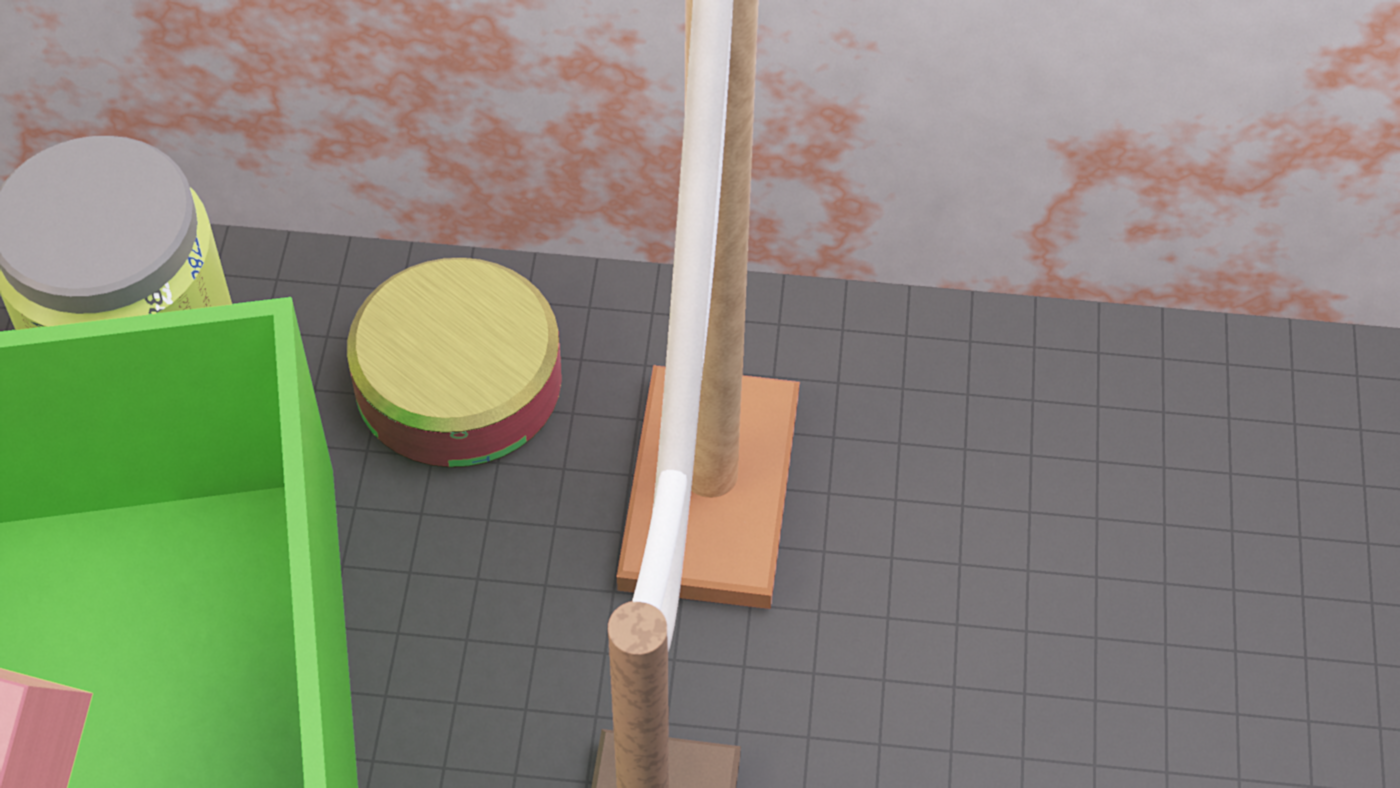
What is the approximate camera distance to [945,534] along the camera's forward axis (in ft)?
3.00

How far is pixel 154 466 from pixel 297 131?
21.64 inches

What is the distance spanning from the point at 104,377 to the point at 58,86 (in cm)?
61.0

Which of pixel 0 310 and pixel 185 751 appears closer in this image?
pixel 185 751

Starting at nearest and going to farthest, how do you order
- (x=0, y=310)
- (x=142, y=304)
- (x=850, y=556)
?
1. (x=142, y=304)
2. (x=850, y=556)
3. (x=0, y=310)

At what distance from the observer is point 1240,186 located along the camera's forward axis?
53.60 inches

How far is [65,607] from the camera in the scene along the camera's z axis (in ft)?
2.92

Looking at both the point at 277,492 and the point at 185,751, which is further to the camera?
the point at 277,492

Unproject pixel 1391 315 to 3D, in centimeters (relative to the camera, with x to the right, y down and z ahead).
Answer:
(43.6, -5.0, 145.1)

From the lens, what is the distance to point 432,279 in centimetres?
93.9

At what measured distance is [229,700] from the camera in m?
0.87

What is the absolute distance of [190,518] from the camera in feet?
3.00

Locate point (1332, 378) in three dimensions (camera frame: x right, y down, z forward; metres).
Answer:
(0.263, -0.006, 0.958)

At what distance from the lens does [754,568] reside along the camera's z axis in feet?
2.92

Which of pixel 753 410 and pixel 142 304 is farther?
pixel 753 410

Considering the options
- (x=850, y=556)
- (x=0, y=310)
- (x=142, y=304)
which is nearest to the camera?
(x=142, y=304)

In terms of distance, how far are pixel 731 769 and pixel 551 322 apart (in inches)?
7.91

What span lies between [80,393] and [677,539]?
26.2 cm

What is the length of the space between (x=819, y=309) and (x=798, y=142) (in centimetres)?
41.0

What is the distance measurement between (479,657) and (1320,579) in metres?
0.33

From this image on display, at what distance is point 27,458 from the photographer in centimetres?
87.7

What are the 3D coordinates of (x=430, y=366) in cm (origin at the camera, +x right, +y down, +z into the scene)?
(-10.7, -1.1, 91.5)

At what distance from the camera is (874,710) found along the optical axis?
2.864ft
